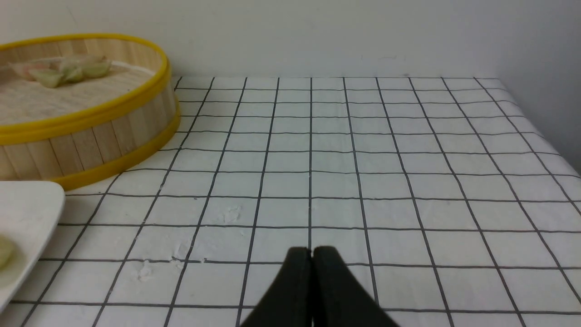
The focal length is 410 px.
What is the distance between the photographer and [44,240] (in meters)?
0.309

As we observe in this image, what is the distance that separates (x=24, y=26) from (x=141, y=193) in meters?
0.368

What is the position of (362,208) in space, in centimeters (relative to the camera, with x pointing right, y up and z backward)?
(5.6, -3.4, -36.5)

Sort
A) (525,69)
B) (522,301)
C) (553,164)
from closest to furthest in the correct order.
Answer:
(522,301) → (553,164) → (525,69)

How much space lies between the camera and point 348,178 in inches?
15.90

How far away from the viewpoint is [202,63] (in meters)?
0.601

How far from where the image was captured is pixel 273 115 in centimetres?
51.6

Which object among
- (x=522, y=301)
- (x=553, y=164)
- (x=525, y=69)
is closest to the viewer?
(x=522, y=301)

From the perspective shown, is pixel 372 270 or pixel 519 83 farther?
pixel 519 83

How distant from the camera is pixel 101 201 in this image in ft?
1.241

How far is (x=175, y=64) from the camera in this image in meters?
0.603

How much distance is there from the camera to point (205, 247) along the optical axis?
1.081 feet

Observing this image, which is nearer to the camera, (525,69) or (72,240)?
(72,240)

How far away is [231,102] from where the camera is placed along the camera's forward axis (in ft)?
1.801

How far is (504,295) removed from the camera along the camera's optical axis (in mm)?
288

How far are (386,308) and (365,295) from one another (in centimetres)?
20.8

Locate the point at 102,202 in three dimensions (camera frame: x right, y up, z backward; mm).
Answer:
(-180, -29, -377)

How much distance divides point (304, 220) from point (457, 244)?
12.5 centimetres

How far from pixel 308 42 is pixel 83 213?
36.5 cm

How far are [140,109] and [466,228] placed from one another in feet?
1.066

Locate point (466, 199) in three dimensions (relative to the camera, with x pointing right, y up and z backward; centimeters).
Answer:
(15.2, -2.6, -37.5)

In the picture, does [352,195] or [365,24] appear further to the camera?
[365,24]

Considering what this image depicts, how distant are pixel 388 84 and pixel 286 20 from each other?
16.9cm
